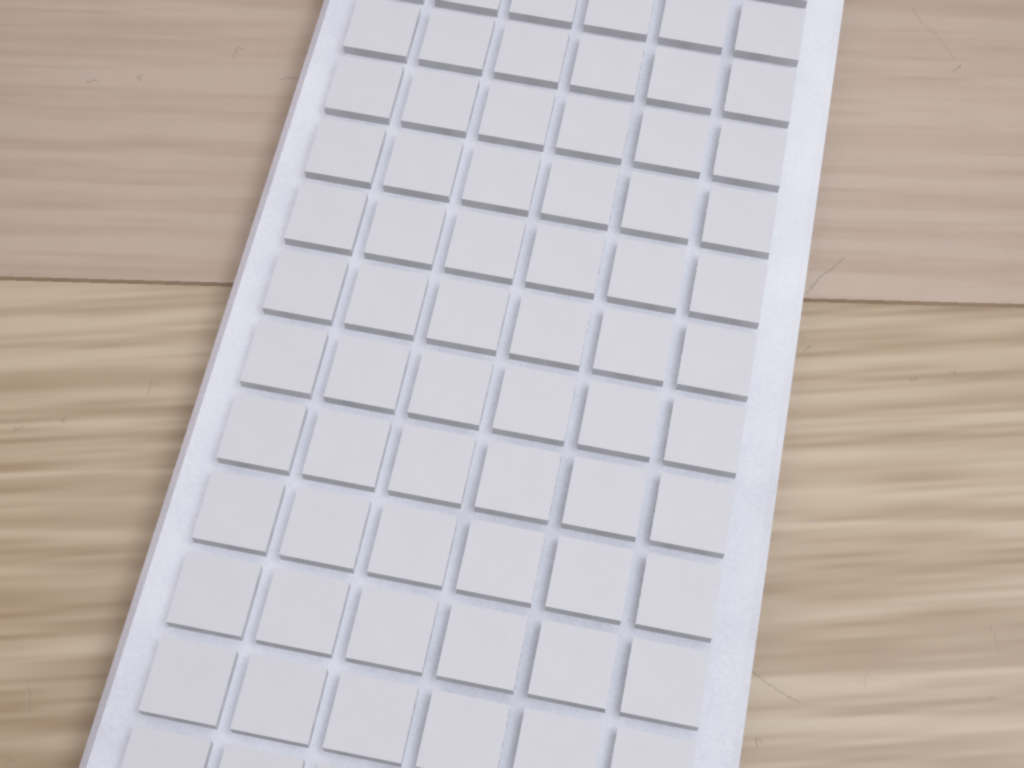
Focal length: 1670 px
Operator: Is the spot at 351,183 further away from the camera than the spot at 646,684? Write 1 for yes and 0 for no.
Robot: 1
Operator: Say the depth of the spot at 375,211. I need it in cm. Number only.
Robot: 39.0
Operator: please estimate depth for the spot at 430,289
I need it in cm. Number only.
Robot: 38.4
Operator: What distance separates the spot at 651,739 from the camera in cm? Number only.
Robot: 33.4
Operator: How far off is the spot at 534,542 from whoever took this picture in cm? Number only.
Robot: 35.3
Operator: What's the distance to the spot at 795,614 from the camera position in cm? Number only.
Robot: 36.6
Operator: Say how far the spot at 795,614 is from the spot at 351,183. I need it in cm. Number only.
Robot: 14.3
